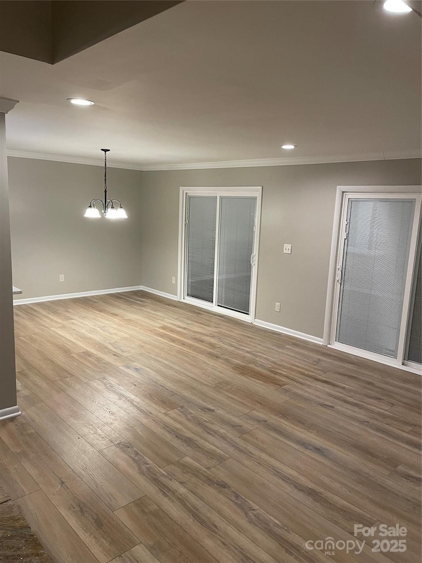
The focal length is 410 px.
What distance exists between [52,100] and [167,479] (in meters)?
2.43

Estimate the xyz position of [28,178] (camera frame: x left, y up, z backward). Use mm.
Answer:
(2703, 1519, -6090)

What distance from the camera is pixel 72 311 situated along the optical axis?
19.9 feet

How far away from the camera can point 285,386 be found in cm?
388

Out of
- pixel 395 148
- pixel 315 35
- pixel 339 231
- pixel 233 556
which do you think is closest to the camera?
pixel 315 35

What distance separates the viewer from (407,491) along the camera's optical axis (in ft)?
8.25

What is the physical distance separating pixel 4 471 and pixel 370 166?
14.0 ft

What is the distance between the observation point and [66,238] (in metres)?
6.64

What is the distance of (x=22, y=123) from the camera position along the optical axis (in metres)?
3.45

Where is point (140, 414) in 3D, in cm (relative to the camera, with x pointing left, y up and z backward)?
(55, -105, -325)

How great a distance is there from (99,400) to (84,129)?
2.33m

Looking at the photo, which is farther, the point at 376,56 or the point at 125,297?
the point at 125,297

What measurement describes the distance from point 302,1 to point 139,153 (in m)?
4.31

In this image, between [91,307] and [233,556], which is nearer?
[233,556]

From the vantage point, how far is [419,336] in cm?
426

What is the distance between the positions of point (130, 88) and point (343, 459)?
2.66 m

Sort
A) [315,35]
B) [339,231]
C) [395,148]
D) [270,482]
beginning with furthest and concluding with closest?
[339,231] > [395,148] > [270,482] > [315,35]

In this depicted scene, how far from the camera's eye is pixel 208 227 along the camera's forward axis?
6.43 m

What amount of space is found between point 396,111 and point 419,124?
18.3 inches

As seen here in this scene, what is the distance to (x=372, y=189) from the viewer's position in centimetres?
443

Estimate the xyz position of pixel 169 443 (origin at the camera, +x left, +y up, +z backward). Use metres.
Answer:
(0.29, -1.13, -2.88)

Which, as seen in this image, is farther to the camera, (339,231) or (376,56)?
(339,231)

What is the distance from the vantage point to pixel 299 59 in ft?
5.54
